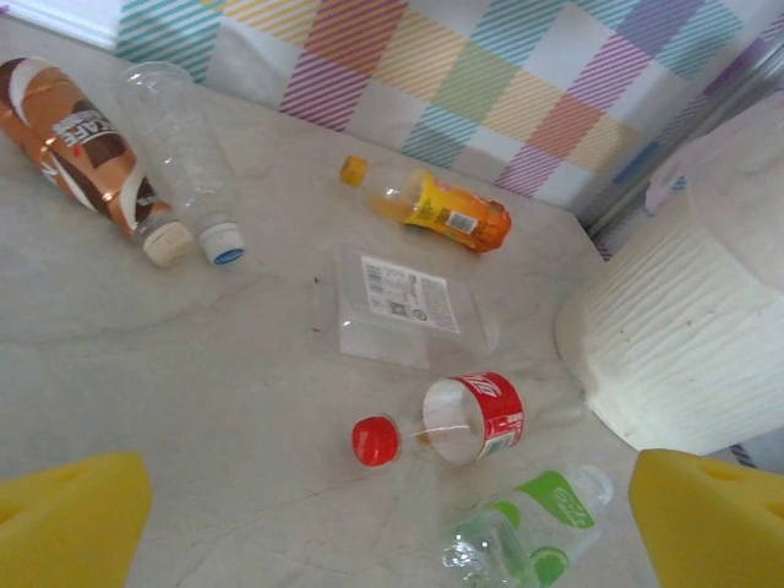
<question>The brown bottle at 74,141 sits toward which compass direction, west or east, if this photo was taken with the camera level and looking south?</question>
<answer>east</answer>
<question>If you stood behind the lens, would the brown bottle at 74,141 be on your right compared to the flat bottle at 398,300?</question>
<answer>no</answer>
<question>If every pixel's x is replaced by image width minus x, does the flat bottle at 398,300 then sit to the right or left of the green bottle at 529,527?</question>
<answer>right</answer>
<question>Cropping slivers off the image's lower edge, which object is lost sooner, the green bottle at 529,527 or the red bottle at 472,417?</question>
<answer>the green bottle</answer>
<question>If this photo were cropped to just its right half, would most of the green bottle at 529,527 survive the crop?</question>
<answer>yes</answer>
